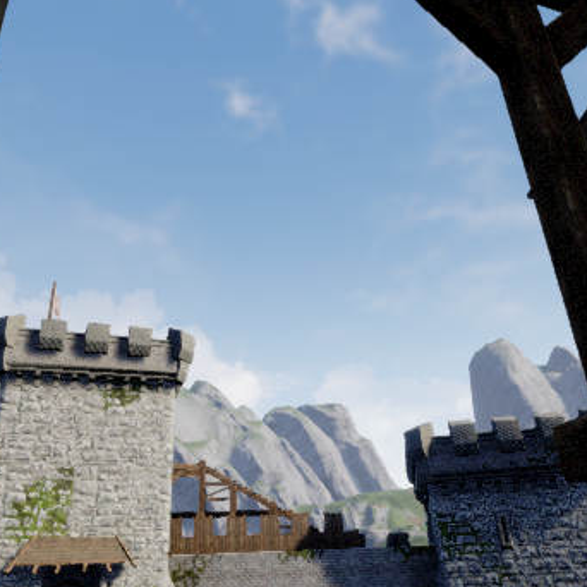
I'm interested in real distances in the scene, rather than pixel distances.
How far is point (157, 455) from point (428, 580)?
695 inches

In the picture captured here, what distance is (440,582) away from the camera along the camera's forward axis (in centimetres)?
3078

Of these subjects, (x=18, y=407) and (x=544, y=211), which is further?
(x=18, y=407)

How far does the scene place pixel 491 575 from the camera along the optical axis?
99.0 feet

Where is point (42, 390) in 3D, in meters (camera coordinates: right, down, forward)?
(-14.65, 5.73, 31.22)

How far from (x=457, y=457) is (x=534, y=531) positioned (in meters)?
5.55

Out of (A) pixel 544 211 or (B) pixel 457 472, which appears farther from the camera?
(B) pixel 457 472

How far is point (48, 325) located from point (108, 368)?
170 inches

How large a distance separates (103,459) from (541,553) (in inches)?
986

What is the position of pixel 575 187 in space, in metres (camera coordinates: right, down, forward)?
(1.84, -0.68, 3.70)

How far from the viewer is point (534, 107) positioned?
404 centimetres

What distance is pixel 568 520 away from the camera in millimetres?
30756

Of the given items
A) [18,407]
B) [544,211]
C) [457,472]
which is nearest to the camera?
[544,211]

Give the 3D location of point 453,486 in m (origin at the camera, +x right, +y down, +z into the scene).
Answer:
(9.51, 11.62, 32.60)

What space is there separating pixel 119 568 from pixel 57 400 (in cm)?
996

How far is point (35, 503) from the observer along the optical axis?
28.5 metres

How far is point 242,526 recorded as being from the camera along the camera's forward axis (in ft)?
109

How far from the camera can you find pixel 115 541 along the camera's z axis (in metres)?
28.8

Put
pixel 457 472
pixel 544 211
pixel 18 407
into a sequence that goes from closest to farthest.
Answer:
pixel 544 211, pixel 18 407, pixel 457 472

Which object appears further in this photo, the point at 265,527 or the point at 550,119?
the point at 265,527

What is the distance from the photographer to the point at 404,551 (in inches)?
1286

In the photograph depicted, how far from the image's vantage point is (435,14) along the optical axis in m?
4.51

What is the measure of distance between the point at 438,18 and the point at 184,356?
31653mm
